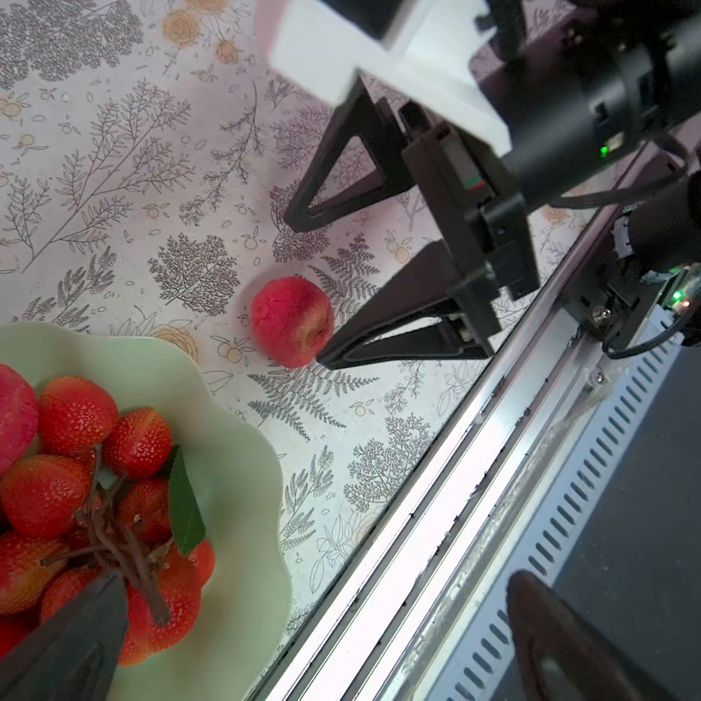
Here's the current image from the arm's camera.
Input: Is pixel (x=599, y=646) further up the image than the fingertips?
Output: No
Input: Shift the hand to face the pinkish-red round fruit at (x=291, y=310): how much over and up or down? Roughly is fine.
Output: Left 18 mm, up 5 mm
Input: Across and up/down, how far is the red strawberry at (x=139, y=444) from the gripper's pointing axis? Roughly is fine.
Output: Left 98 mm, down 44 mm
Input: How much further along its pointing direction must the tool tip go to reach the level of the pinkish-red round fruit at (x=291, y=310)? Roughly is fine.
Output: 169 mm
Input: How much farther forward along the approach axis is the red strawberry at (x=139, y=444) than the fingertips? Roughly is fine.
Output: 110 mm
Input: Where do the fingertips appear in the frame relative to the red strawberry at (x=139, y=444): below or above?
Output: Below
